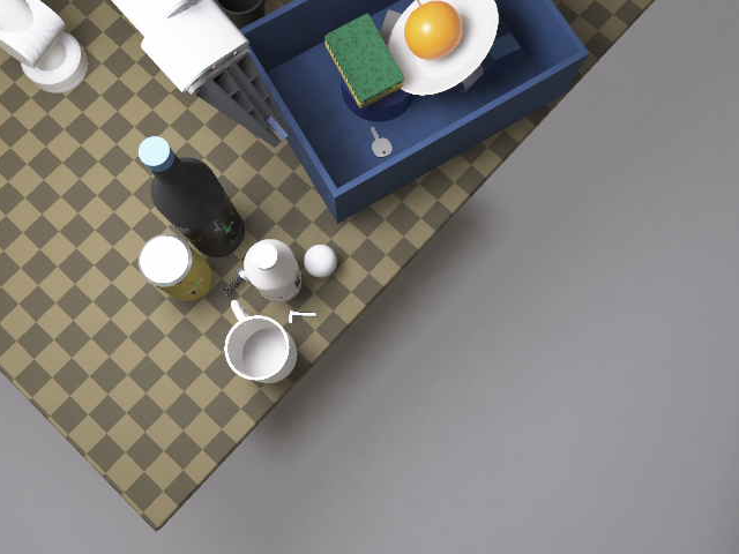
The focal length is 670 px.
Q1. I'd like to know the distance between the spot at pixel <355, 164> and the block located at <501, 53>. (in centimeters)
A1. 25.0 cm

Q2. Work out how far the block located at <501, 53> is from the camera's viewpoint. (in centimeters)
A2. 92.0 cm

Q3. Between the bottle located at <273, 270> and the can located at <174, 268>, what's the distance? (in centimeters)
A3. 12.0 cm

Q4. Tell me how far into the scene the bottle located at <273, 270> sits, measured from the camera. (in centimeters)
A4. 79.9 cm

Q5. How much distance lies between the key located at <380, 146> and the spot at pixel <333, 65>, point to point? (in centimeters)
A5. 14.5 cm

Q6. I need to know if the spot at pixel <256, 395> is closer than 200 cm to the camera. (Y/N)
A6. Y

